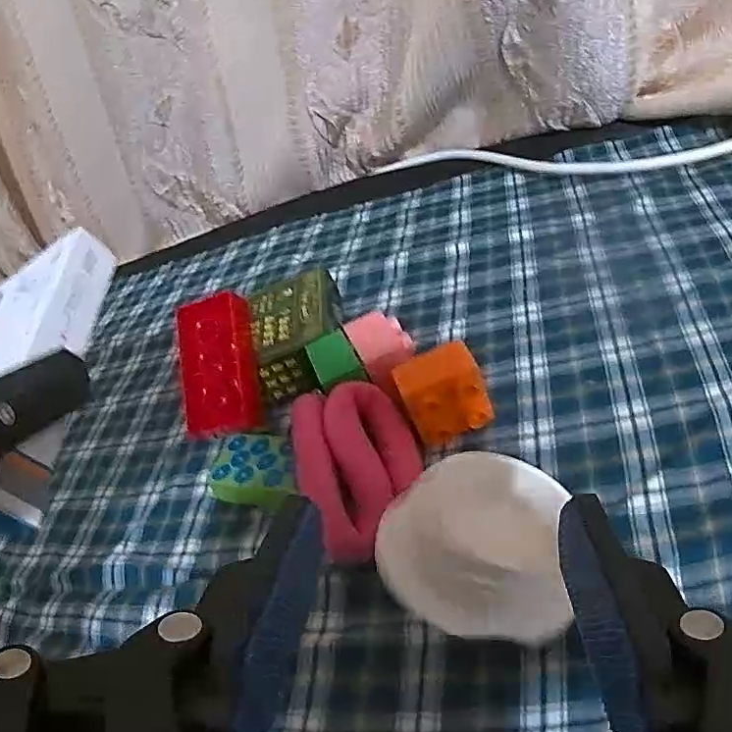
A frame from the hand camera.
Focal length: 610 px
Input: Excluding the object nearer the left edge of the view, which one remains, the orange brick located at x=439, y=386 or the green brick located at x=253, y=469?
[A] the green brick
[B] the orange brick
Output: [B] the orange brick
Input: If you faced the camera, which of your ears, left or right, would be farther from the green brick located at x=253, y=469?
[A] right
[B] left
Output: [B] left
